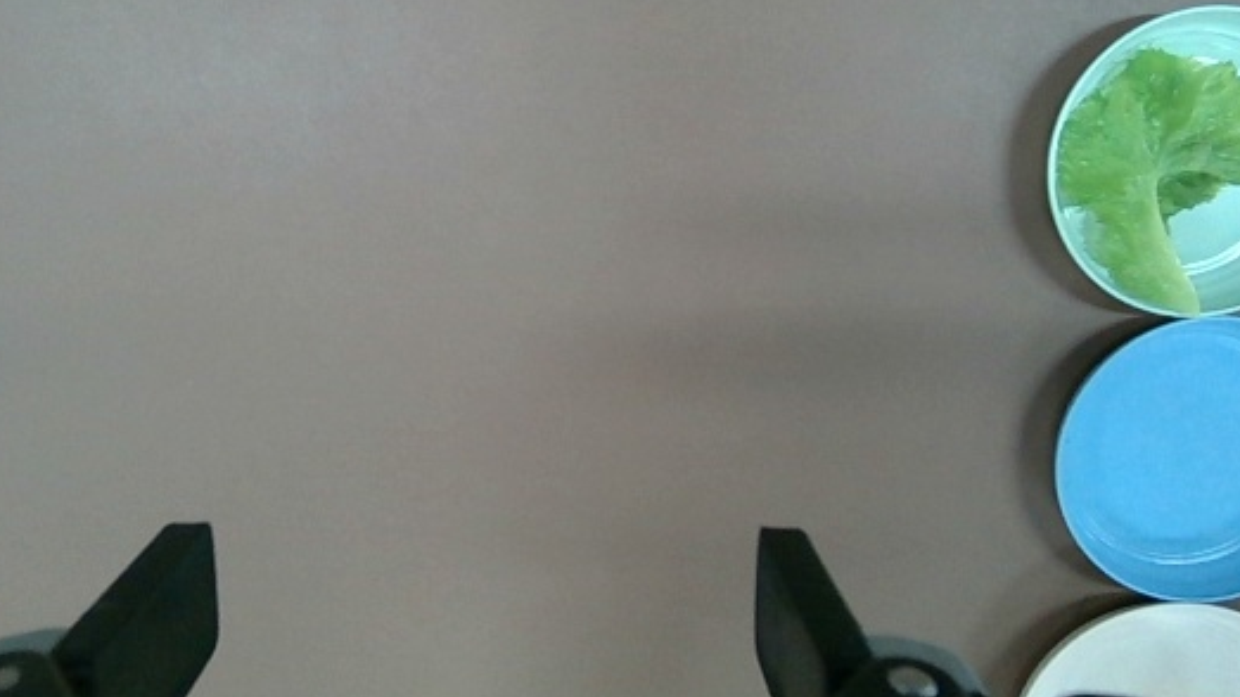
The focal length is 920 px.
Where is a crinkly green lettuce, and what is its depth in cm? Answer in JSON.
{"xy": [1177, 129], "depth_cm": 58.7}
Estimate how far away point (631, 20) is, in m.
0.602
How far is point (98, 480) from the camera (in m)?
0.647
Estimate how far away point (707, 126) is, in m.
0.609
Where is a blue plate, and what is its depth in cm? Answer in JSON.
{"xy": [1177, 446], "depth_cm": 62.3}
